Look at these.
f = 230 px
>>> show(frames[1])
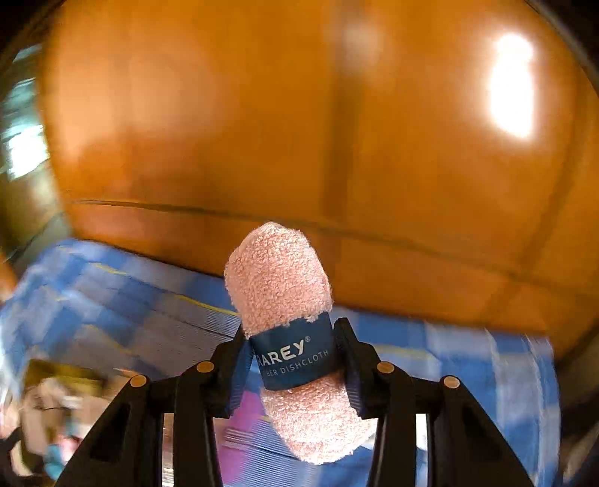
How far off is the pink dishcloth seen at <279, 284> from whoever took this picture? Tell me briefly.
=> Approximately 9.8 centimetres.
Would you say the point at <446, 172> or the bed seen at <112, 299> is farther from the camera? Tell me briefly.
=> The bed seen at <112, 299>, by depth.
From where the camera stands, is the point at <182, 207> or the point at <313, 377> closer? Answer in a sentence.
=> The closer one is the point at <313, 377>.
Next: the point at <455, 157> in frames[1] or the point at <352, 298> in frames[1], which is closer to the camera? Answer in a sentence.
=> It's the point at <455, 157> in frames[1].
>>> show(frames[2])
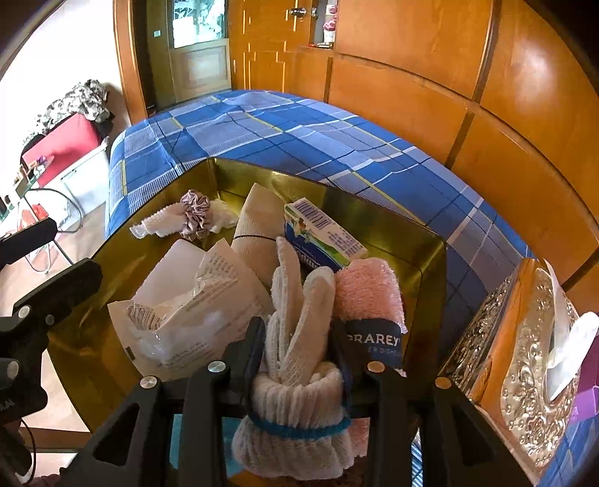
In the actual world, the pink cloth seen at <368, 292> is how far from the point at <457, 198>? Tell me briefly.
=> ~31.1 centimetres
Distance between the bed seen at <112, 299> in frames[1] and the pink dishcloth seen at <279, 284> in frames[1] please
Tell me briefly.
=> Straight line: 50.9 centimetres.
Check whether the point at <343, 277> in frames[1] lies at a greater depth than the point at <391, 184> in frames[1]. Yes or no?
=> Yes.
